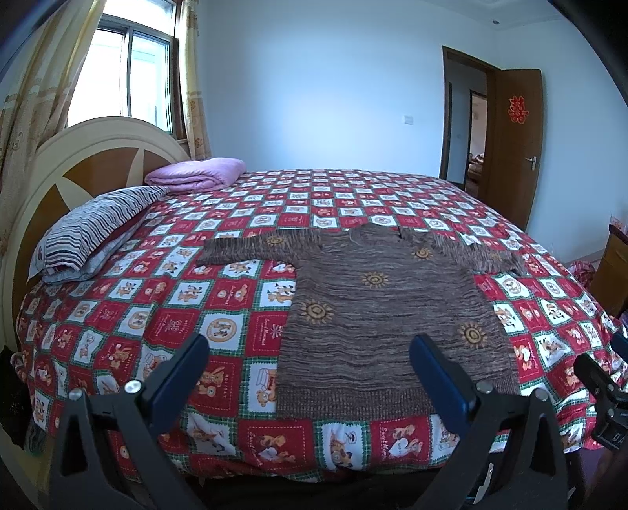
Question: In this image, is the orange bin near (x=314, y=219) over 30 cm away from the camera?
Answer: No orange bin in view

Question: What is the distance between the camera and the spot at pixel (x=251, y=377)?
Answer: About 30.9 cm

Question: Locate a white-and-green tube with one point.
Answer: No white-and-green tube in view

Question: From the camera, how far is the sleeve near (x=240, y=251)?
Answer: About 59.3 cm

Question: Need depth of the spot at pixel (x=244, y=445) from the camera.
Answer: About 23.4 cm

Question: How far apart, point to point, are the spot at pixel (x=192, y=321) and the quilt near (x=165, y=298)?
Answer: About 10.5 cm

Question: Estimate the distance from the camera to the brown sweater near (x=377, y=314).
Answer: About 39.3 cm

